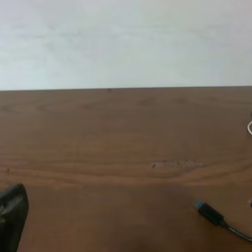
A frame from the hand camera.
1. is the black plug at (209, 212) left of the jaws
No.
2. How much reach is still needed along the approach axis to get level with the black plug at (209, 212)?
14 centimetres.
